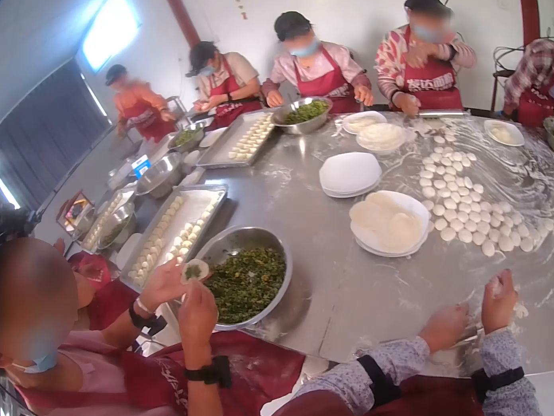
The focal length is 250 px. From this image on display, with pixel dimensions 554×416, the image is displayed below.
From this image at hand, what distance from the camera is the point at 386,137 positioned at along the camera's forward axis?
2.444 feet

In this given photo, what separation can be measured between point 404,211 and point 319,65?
0.835 metres

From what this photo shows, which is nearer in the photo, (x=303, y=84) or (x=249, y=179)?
(x=249, y=179)

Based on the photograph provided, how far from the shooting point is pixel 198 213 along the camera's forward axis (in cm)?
89.9

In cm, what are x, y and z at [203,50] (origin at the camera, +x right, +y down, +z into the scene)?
(-46.0, -93.9, 119.9)

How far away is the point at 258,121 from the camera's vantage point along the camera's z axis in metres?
1.170

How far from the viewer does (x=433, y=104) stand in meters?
0.816

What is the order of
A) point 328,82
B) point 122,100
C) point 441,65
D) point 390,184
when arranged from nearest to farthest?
point 390,184, point 441,65, point 328,82, point 122,100

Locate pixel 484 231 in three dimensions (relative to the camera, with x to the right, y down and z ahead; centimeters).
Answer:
(48.8, 5.1, 42.3)

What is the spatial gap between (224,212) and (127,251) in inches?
19.59

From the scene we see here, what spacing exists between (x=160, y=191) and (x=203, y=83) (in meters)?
0.837

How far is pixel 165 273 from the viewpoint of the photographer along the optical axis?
1.682 feet

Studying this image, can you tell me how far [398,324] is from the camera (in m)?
0.405

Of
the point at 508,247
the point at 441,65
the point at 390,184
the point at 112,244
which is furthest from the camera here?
the point at 112,244

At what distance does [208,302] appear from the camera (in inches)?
15.87

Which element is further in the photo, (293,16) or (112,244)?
(112,244)

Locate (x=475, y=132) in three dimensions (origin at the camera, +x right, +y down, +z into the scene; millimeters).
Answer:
(701, -283, 632)

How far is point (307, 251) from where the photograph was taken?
23.81 inches

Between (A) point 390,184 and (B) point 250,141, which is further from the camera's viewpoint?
(B) point 250,141

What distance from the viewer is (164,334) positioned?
71.6cm

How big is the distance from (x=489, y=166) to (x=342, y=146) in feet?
1.721

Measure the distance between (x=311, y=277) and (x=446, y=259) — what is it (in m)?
0.323

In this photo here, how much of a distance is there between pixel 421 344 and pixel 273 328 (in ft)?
1.094
